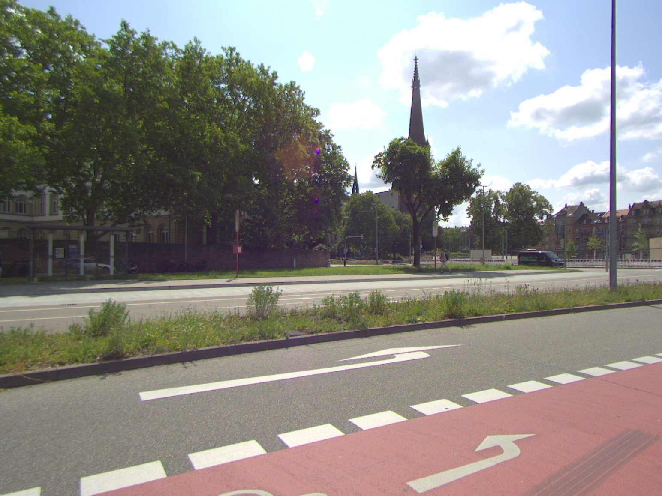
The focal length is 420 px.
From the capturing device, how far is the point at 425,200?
3622 centimetres

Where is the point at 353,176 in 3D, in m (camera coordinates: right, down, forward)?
(2.50, -7.92, 48.55)

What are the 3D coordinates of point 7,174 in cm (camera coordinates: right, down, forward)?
(-1644, -357, 2088)

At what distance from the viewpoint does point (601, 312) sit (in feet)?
34.0

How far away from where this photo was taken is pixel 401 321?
25.8 feet

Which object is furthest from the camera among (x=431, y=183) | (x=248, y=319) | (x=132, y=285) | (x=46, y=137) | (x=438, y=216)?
(x=438, y=216)

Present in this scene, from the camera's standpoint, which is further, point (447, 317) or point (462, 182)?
point (462, 182)

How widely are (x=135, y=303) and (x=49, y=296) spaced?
477 cm

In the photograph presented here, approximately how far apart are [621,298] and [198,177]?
79.0ft

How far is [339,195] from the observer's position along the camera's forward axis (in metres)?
49.6

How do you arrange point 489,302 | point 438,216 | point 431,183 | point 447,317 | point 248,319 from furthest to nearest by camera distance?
point 438,216, point 431,183, point 489,302, point 447,317, point 248,319

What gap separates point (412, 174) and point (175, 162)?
740 inches

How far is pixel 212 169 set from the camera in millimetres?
32082

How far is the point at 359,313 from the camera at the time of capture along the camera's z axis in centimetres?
805

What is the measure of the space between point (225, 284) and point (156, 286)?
300 centimetres

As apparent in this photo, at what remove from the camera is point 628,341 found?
720 centimetres

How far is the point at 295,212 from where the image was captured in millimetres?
43881

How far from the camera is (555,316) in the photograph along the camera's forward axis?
965cm

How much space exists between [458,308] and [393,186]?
95.1 feet

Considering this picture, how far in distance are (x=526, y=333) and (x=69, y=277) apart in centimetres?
2064

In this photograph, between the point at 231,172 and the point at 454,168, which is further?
the point at 454,168

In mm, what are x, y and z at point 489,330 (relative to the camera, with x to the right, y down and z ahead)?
(2900, 1450, 7866)

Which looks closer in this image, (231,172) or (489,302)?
(489,302)
